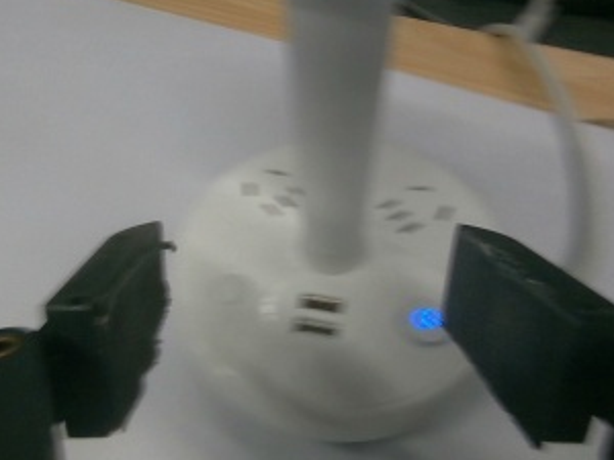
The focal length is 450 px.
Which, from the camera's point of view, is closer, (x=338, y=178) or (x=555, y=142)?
(x=338, y=178)

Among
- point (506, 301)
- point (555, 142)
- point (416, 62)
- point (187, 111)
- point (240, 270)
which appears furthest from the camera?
point (416, 62)

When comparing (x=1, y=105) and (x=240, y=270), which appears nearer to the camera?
(x=240, y=270)

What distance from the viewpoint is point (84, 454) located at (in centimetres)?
14.4

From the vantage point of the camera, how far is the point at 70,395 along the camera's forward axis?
2.60 inches

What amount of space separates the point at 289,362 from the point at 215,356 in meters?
0.023

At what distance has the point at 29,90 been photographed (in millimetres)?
276

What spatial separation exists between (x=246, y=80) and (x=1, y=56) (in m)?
0.192

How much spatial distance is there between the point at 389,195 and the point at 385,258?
29mm

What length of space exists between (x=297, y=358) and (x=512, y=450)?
0.244 feet

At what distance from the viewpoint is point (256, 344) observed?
13.7 cm

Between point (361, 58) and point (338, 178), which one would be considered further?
point (338, 178)

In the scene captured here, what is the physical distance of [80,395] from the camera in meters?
0.066

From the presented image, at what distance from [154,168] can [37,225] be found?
0.064 meters

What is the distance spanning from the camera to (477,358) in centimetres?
9.0

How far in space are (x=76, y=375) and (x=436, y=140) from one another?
8.22 inches

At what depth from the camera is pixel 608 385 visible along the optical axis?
0.234 ft

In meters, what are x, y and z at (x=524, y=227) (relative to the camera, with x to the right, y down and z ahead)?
(0.092, -0.001, 0.199)

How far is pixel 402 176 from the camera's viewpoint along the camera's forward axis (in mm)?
178

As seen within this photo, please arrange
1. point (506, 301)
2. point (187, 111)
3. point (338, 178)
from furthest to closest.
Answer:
point (187, 111) → point (338, 178) → point (506, 301)

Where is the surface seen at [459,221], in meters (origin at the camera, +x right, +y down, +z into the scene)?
(0.053, -0.003, 0.164)

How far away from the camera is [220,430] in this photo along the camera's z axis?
0.149 m

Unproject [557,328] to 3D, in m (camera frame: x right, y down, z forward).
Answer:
(0.037, 0.015, 0.071)
